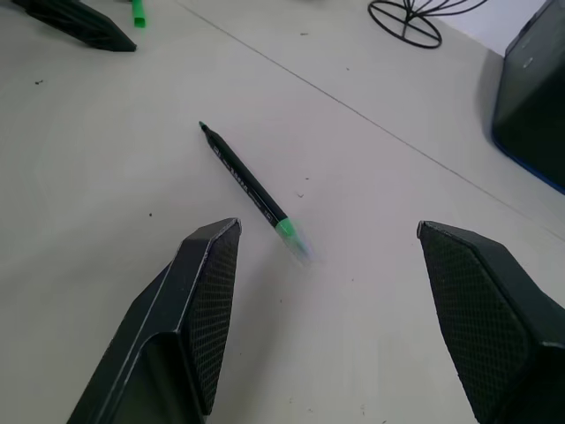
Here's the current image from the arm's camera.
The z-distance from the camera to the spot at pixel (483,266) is 2.7 in.
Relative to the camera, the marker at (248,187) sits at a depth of 9.1 in.
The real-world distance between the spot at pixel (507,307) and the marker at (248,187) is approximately 7.2 in.
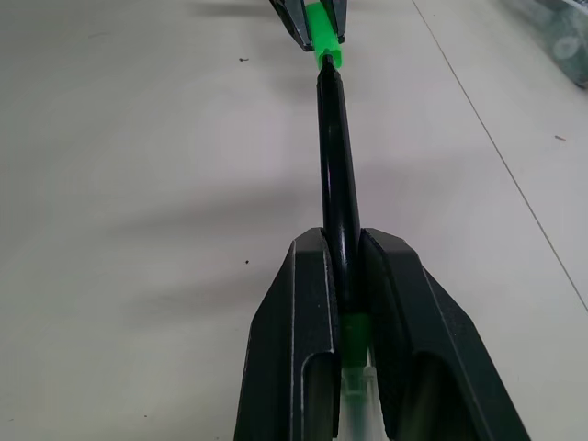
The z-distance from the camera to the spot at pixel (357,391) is 3.1 in.
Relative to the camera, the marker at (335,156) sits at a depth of 4.0 in.
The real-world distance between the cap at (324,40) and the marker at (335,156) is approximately 2.1 in.
